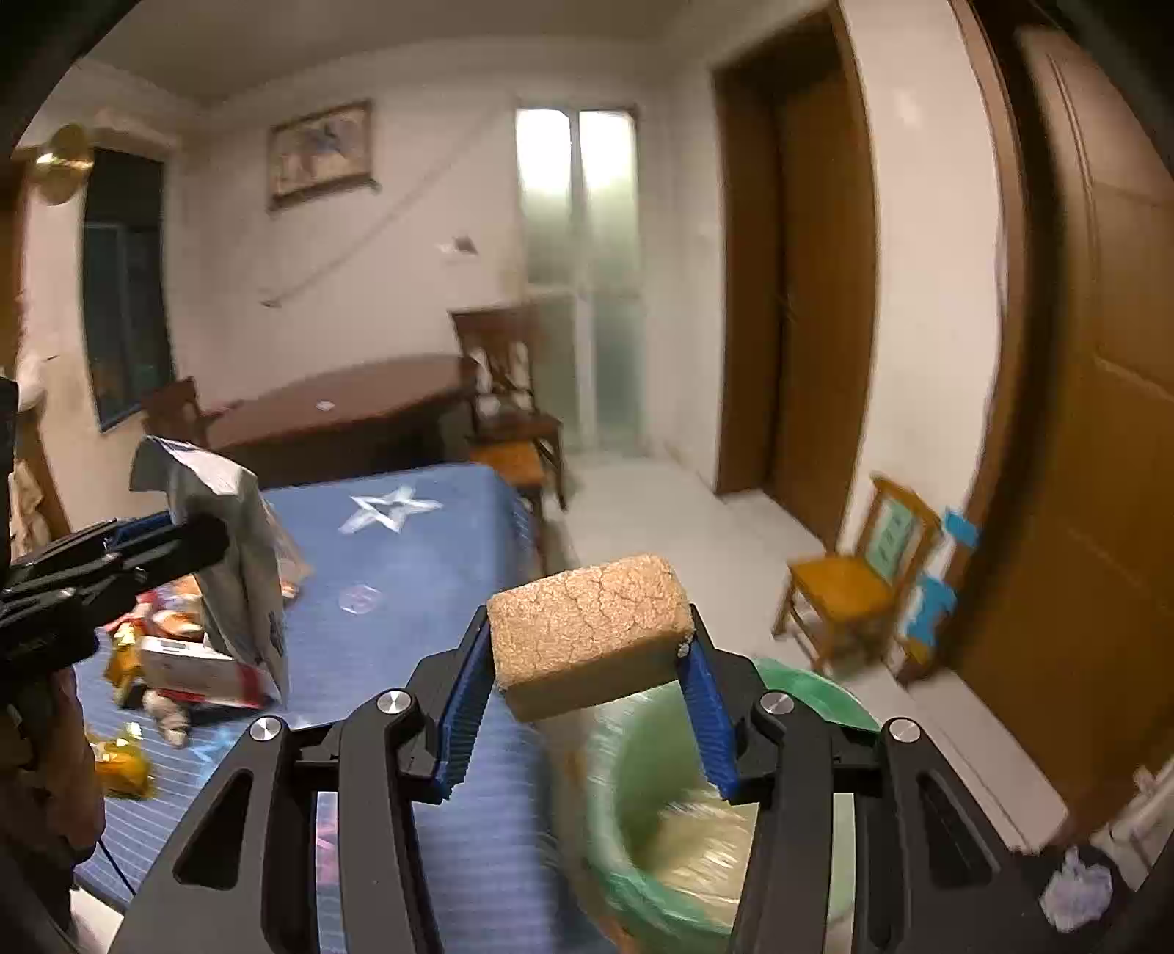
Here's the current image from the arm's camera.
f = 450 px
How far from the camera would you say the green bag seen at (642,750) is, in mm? 351 millimeters
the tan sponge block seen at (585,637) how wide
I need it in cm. 4.6 centimeters
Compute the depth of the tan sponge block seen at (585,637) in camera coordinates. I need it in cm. 9.9 centimeters
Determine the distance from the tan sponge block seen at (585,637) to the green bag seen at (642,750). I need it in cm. 31.9 centimeters
